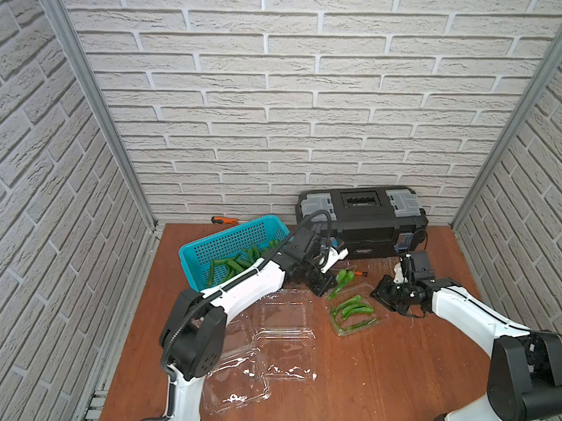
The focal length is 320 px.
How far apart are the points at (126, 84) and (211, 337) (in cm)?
77.7
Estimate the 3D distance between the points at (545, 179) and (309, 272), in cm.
67.8
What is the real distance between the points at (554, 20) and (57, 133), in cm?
121.0
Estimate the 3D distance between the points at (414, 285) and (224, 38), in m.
0.746
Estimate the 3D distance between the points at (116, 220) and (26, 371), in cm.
50.1
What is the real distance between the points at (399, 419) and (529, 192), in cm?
72.0
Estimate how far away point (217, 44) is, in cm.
79.8
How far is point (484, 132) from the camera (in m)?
0.983
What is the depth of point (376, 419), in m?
0.805
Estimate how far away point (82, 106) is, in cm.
85.2
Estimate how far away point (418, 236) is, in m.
1.036
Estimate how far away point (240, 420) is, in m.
0.802
